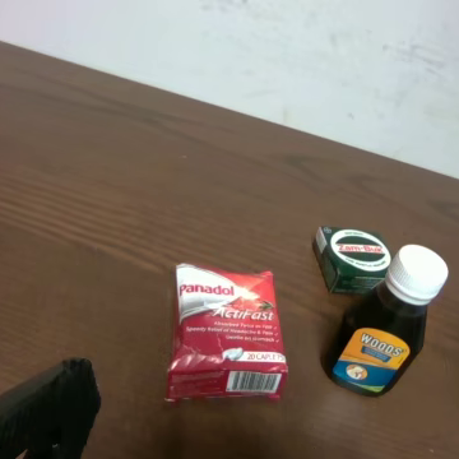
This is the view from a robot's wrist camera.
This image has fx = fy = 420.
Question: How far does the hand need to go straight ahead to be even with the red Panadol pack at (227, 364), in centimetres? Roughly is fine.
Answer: approximately 11cm

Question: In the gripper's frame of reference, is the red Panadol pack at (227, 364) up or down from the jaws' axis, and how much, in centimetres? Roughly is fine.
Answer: down: 10cm

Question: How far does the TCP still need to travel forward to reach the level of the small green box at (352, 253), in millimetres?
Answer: approximately 245mm

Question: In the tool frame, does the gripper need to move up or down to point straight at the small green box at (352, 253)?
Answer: down

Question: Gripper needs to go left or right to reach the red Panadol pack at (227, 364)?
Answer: left

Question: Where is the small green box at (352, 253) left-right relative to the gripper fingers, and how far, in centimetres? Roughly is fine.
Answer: right: 6cm

